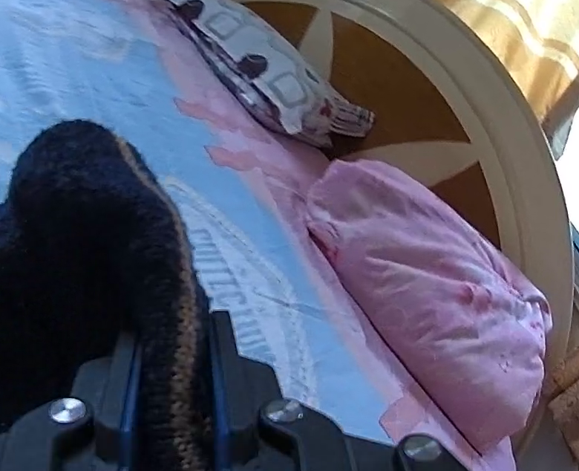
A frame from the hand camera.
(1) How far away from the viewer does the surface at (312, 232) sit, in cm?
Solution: Roughly 75.1 cm.
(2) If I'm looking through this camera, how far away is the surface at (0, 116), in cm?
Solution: 36.5 cm or so.
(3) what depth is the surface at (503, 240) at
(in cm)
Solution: About 104.1 cm from the camera.
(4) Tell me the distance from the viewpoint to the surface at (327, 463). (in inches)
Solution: It's about 2.7 in away.
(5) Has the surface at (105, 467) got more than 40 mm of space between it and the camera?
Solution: yep
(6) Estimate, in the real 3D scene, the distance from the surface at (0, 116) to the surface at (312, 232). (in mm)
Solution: About 510 mm apart.
